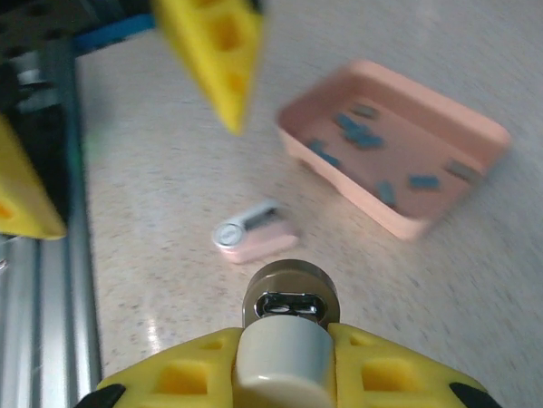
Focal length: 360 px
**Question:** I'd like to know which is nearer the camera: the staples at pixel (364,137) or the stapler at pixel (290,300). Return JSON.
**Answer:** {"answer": "stapler"}

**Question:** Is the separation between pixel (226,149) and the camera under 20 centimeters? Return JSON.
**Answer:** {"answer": false}

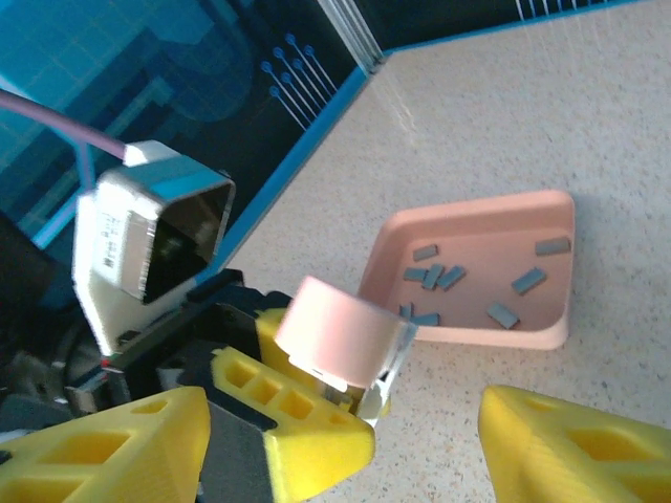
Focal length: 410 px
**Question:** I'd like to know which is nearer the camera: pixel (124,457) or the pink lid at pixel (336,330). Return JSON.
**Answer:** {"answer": "pixel (124,457)"}

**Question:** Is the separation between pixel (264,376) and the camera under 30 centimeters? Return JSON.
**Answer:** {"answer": true}

